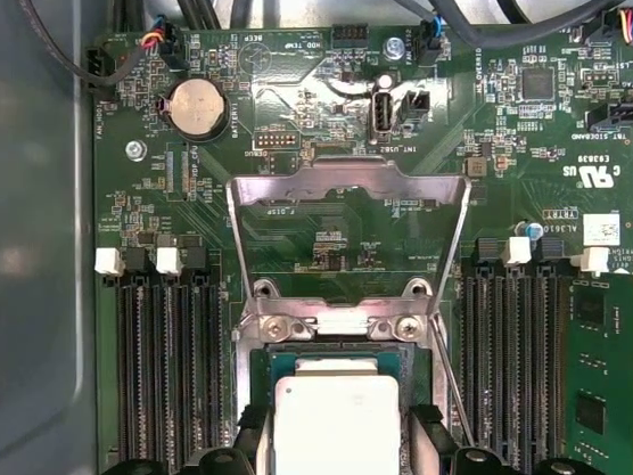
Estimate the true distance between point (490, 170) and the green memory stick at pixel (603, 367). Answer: Around 0.074 m.
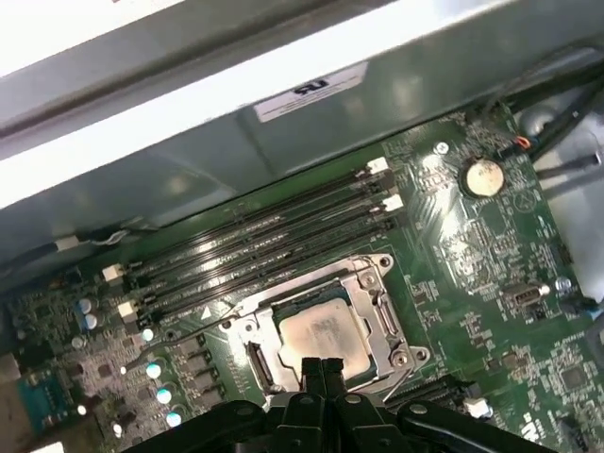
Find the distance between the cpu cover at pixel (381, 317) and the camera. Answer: Depth: 0.201 m.
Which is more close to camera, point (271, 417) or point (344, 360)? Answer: Point (271, 417) is closest.
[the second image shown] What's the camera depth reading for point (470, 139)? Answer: Roughly 0.205 m from the viewpoint.
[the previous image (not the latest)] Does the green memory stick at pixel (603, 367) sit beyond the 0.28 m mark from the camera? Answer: no
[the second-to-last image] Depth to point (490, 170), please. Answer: About 0.163 m.
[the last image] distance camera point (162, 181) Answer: The depth is 0.130 m.
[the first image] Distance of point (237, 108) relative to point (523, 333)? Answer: Estimated: 0.130 m.
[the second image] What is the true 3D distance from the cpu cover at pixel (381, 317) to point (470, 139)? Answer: I get 0.109 m.
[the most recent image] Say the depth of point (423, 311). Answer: It's roughly 0.207 m from the lens.
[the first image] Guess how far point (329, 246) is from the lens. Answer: Close to 0.163 m.
